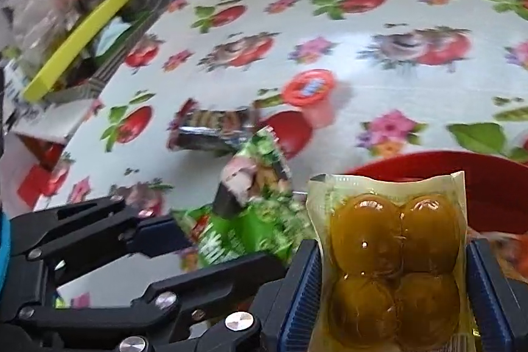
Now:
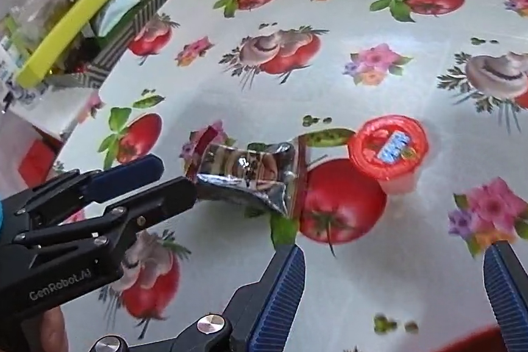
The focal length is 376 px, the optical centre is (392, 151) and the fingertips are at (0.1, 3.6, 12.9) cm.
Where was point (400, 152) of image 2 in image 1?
[315, 89]
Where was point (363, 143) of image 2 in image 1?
[291, 88]
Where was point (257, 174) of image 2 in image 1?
[224, 125]
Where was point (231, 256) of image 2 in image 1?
[204, 185]
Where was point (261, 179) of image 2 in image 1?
[226, 128]
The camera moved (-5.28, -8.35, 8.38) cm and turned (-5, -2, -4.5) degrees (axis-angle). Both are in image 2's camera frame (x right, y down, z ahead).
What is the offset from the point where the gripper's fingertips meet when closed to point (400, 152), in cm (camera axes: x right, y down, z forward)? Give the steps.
Match in image 1: (315, 89)
Lens distortion: small
With the camera's turn undone = (315, 89) rotated by (5, 2, 4.5) degrees = (334, 50)
Parallax in y = 50 − 152 = -102 px
Pixels from centre = 50 − 151 = -101 px
Depth = (focal length × move down − pixels from centre × move ahead) ÷ parallax = (376 × (-8.35) − (-101) × 8.38) ÷ (-102) = (-3139.6 − (-846.38)) ÷ (-102) = -2293.22 ÷ (-102) = 22.5 cm
Right of the camera = (x − centre x) × depth ÷ focal length = (400 − 392) × 22.5 ÷ 376 = 0.5 cm
Down from the camera = (y − centre y) × depth ÷ focal length = (152 − 151) × 22.5 ÷ 376 = 0.1 cm
From the fingertips = (right, down, depth) − fingertips = (0.5, 0.1, 22.5) − (0.1, 3.6, 12.9) = (0.4, -3.5, 9.6) cm
Between the fingers? no
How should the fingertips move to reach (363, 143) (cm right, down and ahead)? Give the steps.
Match in image 1: (291, 88)
Lens distortion: small
With the camera's turn undone = (291, 88) rotated by (5, 2, 4.5) degrees = (310, 47)
Parallax in y = 47 − 143 = -96 px
Pixels from centre = 47 − 151 = -104 px
Depth = (focal length × move down − pixels from centre × move ahead) ÷ parallax = (376 × (-8.35) − (-104) × 8.38) ÷ (-96) = (-3139.6 − (-871.52)) ÷ (-96) = -2268.08 ÷ (-96) = 23.6 cm
Right of the camera = (x − centre x) × depth ÷ focal length = (363 − 392) × 23.6 ÷ 376 = -1.8 cm
Down from the camera = (y − centre y) × depth ÷ focal length = (143 − 151) × 23.6 ÷ 376 = -0.5 cm
From the fingertips = (right, down, depth) − fingertips = (-1.8, -0.5, 23.6) − (0.1, 3.6, 12.9) = (-1.9, -4.1, 10.7) cm
Between the fingers? no
